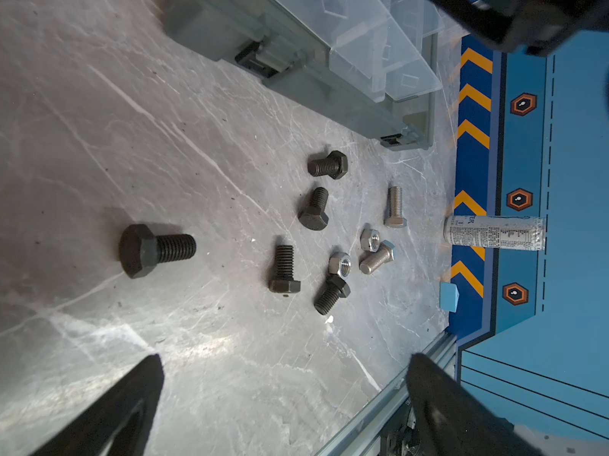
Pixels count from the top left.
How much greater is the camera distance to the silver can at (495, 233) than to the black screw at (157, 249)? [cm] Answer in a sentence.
It's 37.7 cm deeper.
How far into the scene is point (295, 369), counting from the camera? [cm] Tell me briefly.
Estimated at 22.8 cm.
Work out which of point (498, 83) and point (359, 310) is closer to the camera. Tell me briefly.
Going with point (359, 310).
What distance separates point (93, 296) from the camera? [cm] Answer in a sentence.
It's about 11.6 cm away.
